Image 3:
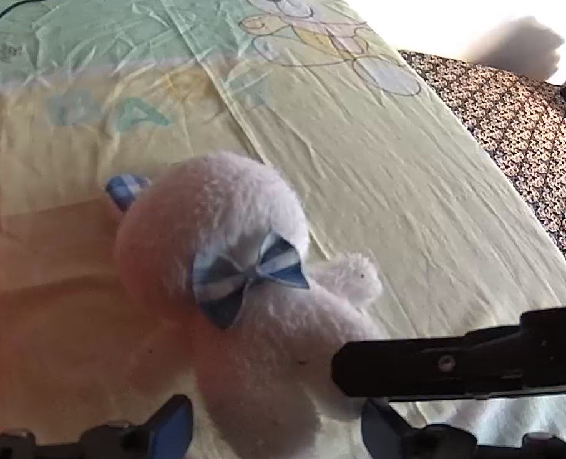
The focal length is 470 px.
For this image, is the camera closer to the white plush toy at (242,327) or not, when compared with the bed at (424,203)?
Yes.

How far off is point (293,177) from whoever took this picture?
Around 28.1 cm.

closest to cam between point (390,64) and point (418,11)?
Point (390,64).

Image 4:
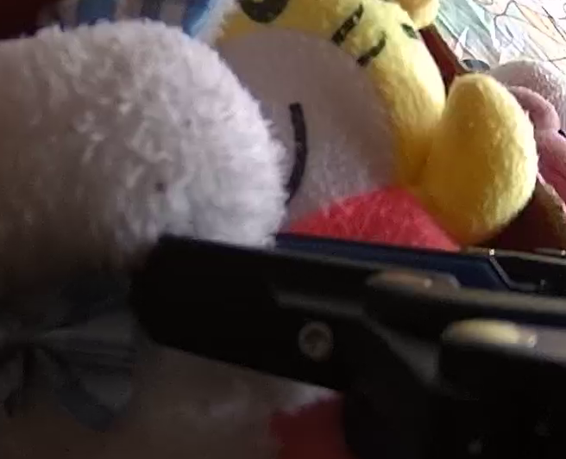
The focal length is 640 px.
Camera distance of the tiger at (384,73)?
Around 15.5 cm.

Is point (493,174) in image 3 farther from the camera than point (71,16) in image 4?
Yes.

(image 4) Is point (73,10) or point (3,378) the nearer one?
Point (3,378).

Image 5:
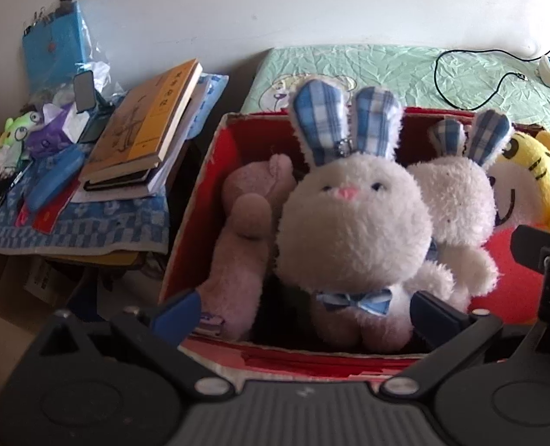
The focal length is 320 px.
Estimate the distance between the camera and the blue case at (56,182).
Around 47.9 cm.

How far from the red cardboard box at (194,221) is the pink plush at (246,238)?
Around 4.3 cm.

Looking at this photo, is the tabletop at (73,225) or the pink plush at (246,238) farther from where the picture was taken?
The tabletop.

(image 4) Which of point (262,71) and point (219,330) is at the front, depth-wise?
Point (219,330).

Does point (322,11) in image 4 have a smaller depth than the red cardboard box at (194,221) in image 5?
Yes.

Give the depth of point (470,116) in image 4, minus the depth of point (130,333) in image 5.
6.7 cm.

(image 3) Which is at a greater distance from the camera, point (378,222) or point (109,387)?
Point (378,222).

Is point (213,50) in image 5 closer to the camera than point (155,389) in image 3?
No.

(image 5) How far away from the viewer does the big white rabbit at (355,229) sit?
Around 13.0 cm.

